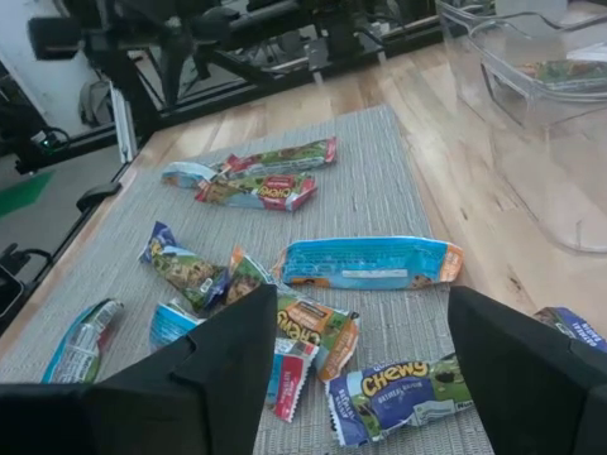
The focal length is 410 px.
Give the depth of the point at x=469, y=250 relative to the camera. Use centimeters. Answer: Maybe 27.9 cm.
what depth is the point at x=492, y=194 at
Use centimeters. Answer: Depth: 32.0 cm.
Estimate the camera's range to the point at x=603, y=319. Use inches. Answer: The depth is 8.3 in.
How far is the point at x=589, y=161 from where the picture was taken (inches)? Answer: Its depth is about 9.8 in.
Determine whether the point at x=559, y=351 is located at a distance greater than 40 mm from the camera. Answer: yes
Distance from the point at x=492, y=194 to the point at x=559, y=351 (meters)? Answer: It's about 0.280 m.
